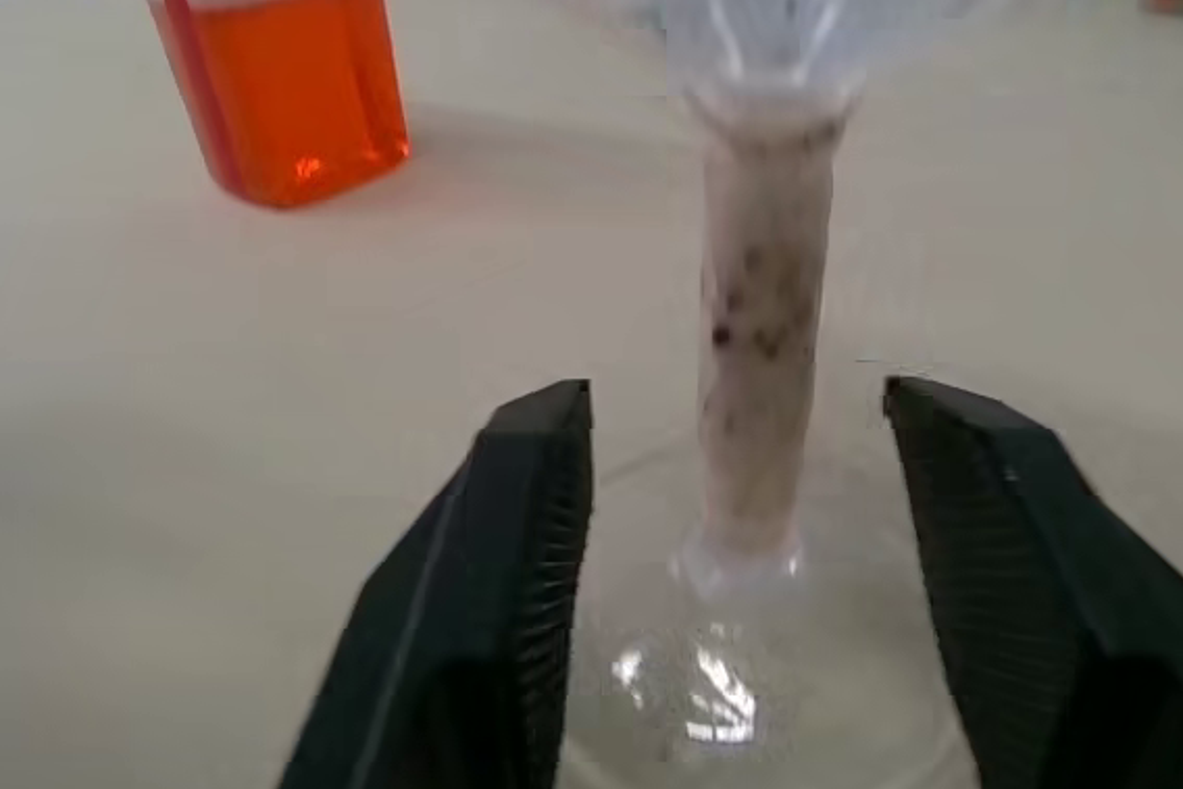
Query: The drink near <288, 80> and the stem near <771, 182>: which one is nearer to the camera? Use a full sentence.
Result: When the drink near <288, 80> and the stem near <771, 182> are compared by distance to the camera, the closer is the stem.
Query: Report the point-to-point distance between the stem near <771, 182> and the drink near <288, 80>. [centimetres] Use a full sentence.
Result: The Euclidean distance from the stem near <771, 182> to the drink near <288, 80> measures 20.0 cm.
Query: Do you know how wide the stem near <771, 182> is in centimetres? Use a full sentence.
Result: The span of the stem near <771, 182> from edge to edge is 1.2 cm.
